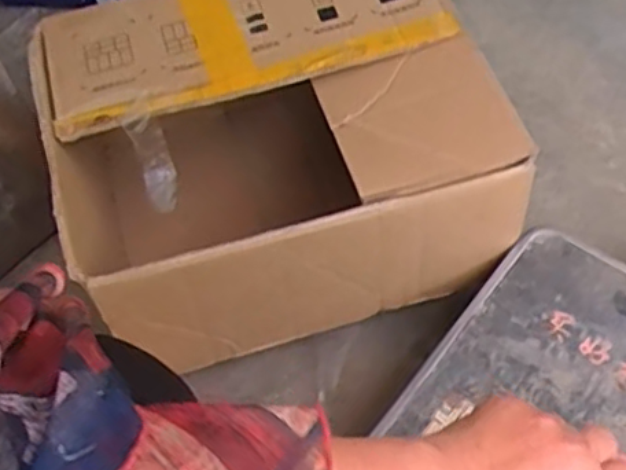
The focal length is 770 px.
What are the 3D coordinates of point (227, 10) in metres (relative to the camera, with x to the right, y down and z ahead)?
(-0.080, -0.210, 0.717)

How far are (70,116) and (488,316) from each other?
1.318ft

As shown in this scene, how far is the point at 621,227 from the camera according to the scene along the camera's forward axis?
803mm

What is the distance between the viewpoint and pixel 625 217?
808 millimetres

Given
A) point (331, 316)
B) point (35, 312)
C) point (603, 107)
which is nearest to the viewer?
point (35, 312)

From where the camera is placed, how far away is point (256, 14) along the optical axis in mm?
716

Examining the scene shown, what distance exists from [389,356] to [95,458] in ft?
1.602

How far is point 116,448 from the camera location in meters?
0.276

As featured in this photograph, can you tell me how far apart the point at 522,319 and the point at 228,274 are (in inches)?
10.13

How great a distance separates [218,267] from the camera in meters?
0.600

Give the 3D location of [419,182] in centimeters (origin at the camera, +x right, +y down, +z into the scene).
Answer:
(9.0, -4.4, 64.0)

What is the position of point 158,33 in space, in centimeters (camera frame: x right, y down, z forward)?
(-14.2, -18.6, 70.9)

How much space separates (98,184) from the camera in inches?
30.33

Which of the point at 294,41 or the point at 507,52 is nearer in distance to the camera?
the point at 294,41

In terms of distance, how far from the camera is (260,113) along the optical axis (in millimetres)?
918

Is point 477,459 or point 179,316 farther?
point 179,316

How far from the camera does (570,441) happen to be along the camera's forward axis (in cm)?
37.1

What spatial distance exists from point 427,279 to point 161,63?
0.309 metres

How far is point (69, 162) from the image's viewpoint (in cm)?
68.8

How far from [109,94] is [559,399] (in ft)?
1.522

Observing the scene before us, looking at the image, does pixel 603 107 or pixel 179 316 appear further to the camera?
pixel 603 107

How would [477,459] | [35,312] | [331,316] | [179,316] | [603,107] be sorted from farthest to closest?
1. [603,107]
2. [331,316]
3. [179,316]
4. [477,459]
5. [35,312]

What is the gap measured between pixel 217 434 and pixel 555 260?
459 mm
